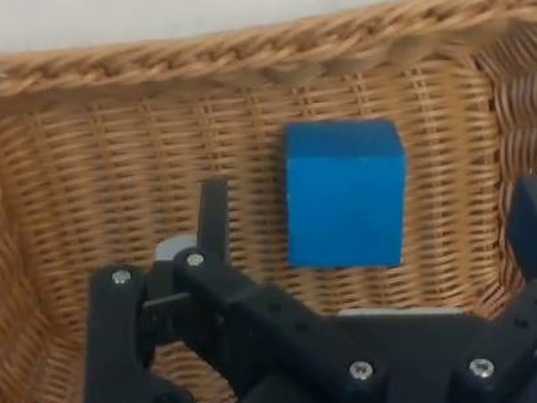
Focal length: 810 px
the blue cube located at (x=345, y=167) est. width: 5 centimetres
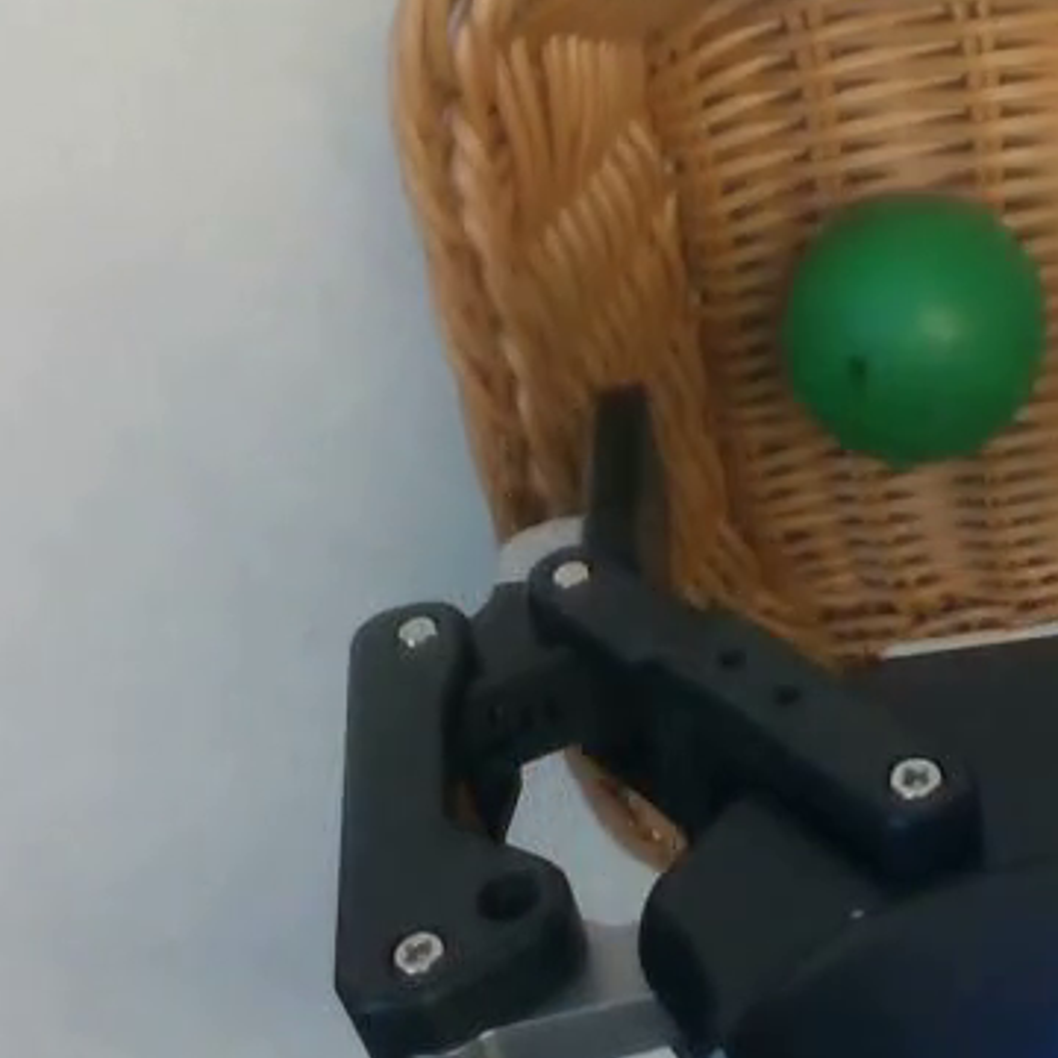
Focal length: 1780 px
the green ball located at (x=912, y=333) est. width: 4 centimetres
